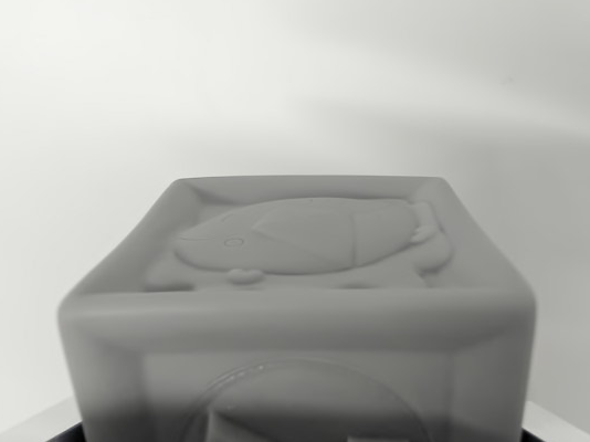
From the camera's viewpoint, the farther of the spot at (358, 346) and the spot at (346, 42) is the spot at (346, 42).
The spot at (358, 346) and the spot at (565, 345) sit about 8 inches from each other.
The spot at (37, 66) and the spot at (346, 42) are 5 inches apart.
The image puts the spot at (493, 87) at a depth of 9 inches.
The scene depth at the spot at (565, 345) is 10 inches.
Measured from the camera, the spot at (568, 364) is 10 inches away.
